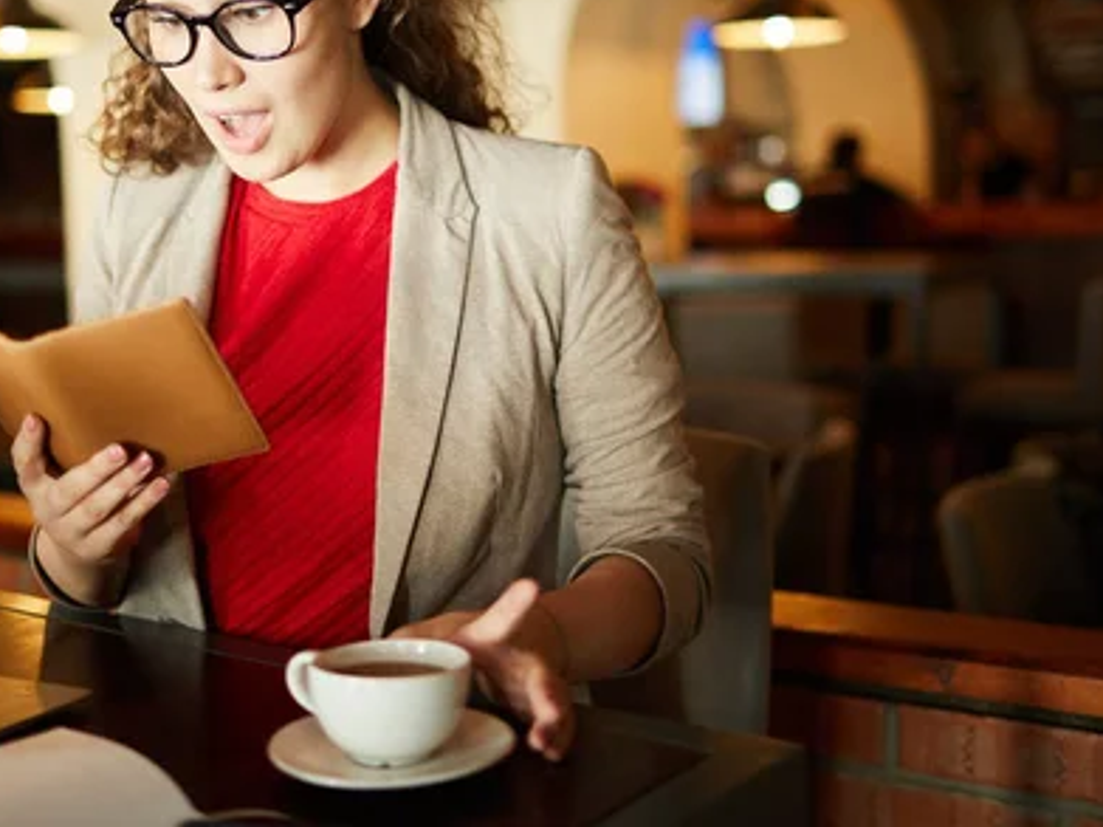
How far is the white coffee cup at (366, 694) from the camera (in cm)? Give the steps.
Endpoints: (285, 685), (471, 685)
True size ≈ 11.2 cm
Apparent size = 471 - 285 = 186 px
Focal length ≈ 1660 px
Depth = focal length × true size / apparent size = 1660 × 11.2 / 186 = 100.0 cm
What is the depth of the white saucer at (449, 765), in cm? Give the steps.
Endpoints: (267, 758), (516, 747)
True size ≈ 15.4 cm
Apparent size = √((516 - 267)² + (758 - 747)²) = 249 px
Depth = focal length × true size / apparent size = 1660 × 15.4 / 249 = 102.7 cm
